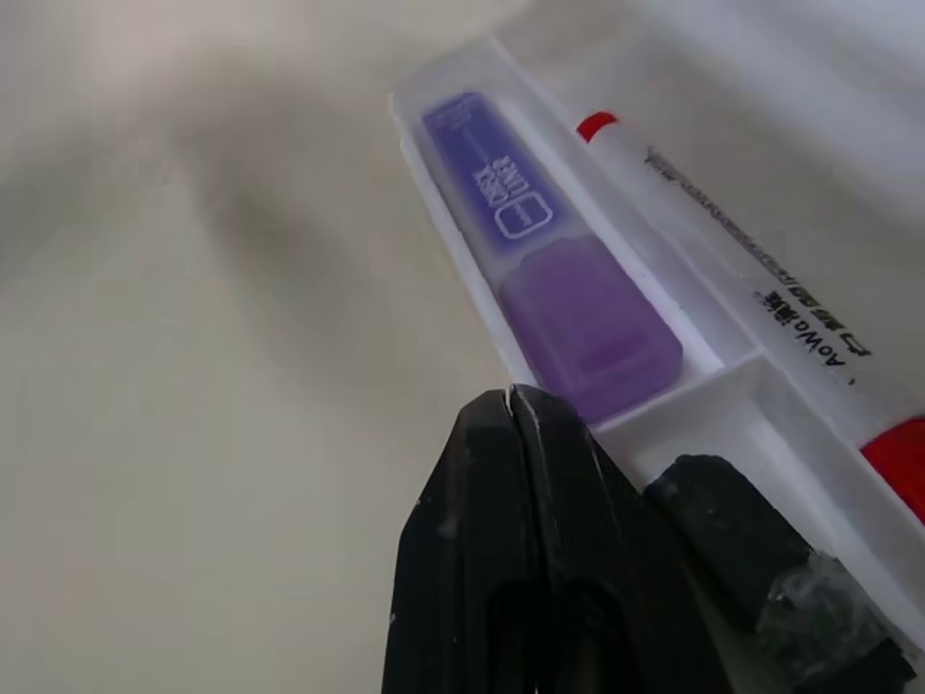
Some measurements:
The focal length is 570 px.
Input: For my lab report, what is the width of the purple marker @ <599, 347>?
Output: 0.025 m
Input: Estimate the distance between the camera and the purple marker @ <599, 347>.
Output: 0.107 m
